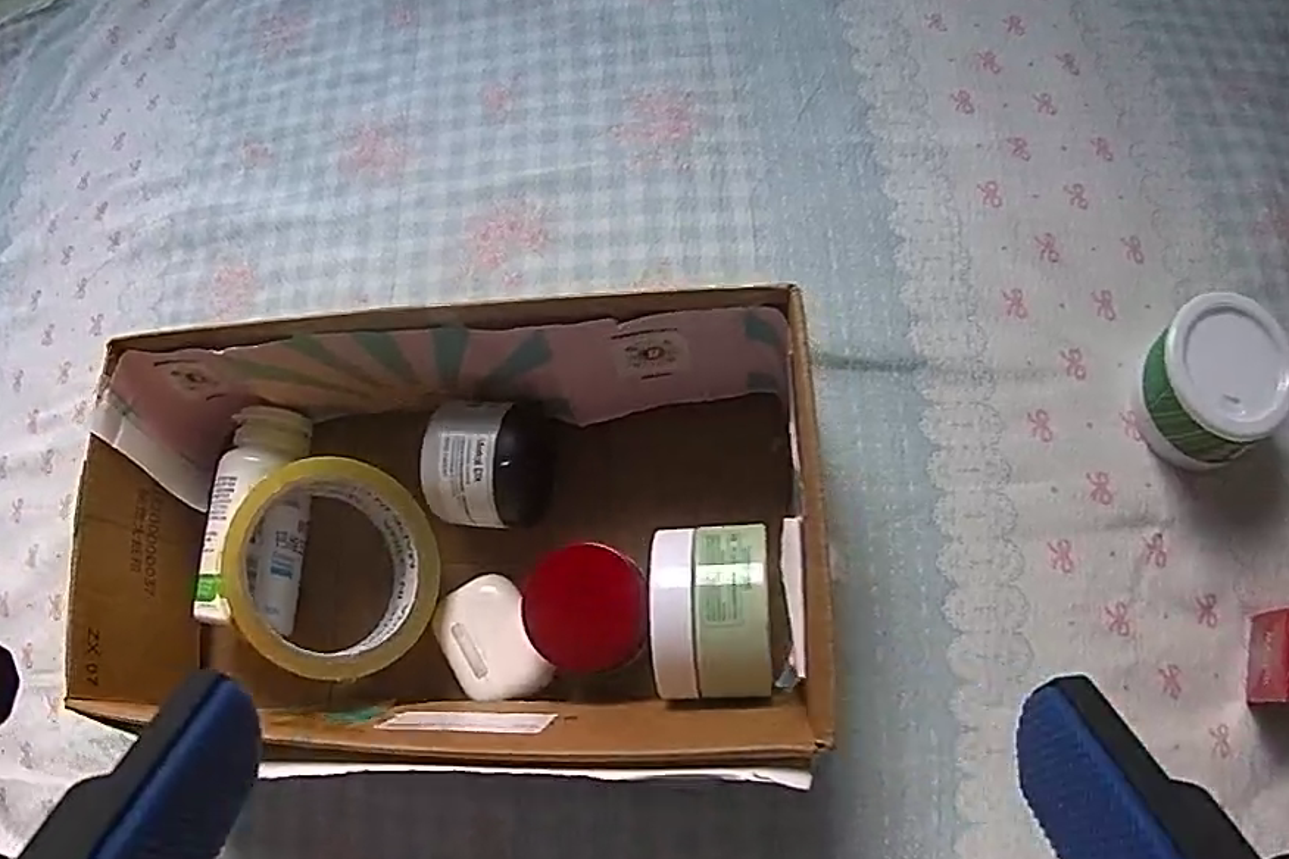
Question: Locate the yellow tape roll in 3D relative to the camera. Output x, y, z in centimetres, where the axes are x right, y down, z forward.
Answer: [-14.4, 7.0, 41.8]

